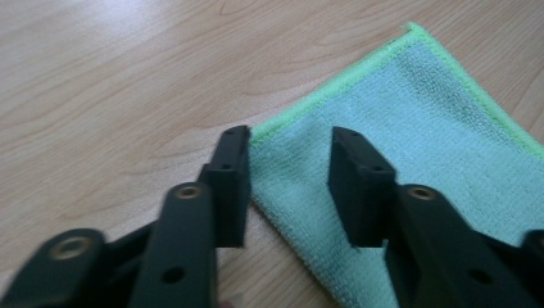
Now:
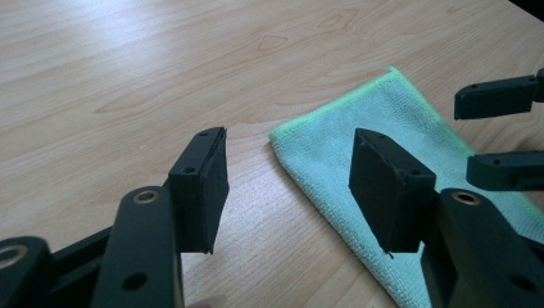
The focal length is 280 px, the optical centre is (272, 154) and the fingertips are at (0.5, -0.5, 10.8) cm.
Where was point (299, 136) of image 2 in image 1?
[270, 148]
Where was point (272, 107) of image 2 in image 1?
[238, 99]
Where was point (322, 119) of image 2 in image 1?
[306, 118]
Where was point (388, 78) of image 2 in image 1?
[406, 42]
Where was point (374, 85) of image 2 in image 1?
[385, 54]
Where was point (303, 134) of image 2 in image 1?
[276, 144]
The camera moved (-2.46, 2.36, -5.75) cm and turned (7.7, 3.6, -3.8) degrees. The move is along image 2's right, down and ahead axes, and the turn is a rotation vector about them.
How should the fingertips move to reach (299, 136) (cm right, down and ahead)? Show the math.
In image 1: (270, 148)
Lens distortion: small
Corrected for the turn = (270, 148) rotated by (-7.7, -3.6, 3.8) degrees = (251, 185)
Disparity in y = 185 - 136 = 49 px
Pixels from centre = 185 - 154 = 31 px
Depth = (focal length · move down - pixels from centre · move ahead) / disparity = (280 · 2.36 - 31 · (-5.75)) / 49 = (660.8 - (-178.25)) / 49 = 839.05 / 49 = 17.1 cm
Right of the camera = (x - centre x) · depth / focal length = (299 - 272) · 17.1 / 280 = 1.6 cm
Down from the camera = (y - centre y) · depth / focal length = (136 - 154) · 17.1 / 280 = -1.1 cm
Offset = (right, down, depth) - fingertips = (1.6, -1.1, 17.1) - (0.5, -0.5, 10.8) = (1.1, -0.6, 6.3) cm
If I closed now, would that point be between the fingertips? no
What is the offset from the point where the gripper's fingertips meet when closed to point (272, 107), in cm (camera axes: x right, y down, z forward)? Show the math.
In image 1: (238, 99)
Lens distortion: small
Corrected for the turn = (238, 99) rotated by (-7.7, -3.6, 3.8) degrees = (223, 134)
Disparity in x = 223 - 272 = -49 px
Pixels from centre = 223 - 272 = -49 px
Depth = (focal length · move right - pixels from centre · move ahead) / disparity = (280 · (-2.46) - (-49) · (-5.75)) / (-49) = (-688.8 - 281.75) / (-49) = -970.55 / (-49) = 19.8 cm
Right of the camera = (x - centre x) · depth / focal length = (272 - 272) · 19.8 / 280 = 0.0 cm
Down from the camera = (y - centre y) · depth / focal length = (107 - 154) · 19.8 / 280 = -3.3 cm
Offset = (right, down, depth) - fingertips = (0.0, -3.3, 19.8) - (0.5, -0.5, 10.8) = (-0.5, -2.8, 9.0) cm
If I closed now, would that point be between the fingertips? no
